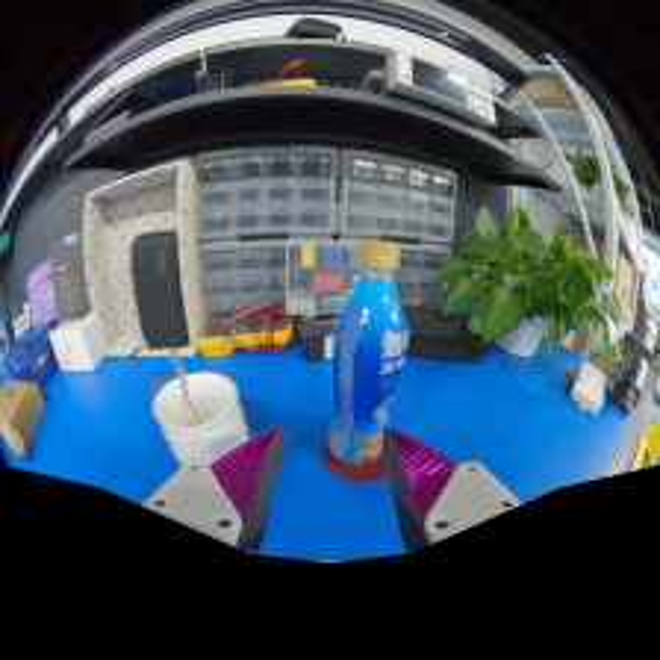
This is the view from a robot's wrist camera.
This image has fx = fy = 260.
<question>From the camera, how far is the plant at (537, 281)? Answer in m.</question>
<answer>0.308</answer>
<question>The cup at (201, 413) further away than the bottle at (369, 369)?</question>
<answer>yes</answer>
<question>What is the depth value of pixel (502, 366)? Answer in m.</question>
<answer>0.433</answer>
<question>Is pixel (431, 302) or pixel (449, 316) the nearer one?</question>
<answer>pixel (449, 316)</answer>
